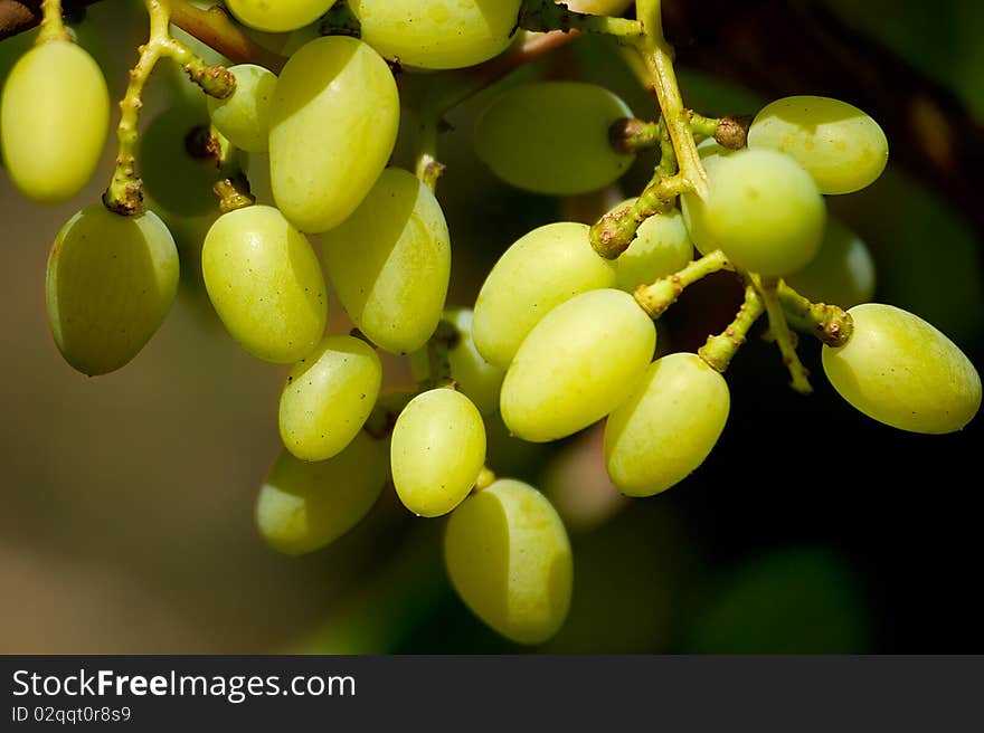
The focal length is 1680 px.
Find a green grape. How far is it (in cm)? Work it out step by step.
Location: (330, 130)
Edges: (310, 230), (350, 38)
Span in the image = sqrt((350 - 310)^2 + (230 - 38)^2) = 196 px
Actual span: about 2.4 cm
Distance from the camera = focal length * actual span / span in the image = 1680 * 2.4 / 196 = 20.6 cm
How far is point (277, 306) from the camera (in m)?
0.215
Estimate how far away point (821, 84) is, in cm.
28.7
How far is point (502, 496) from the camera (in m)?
0.238
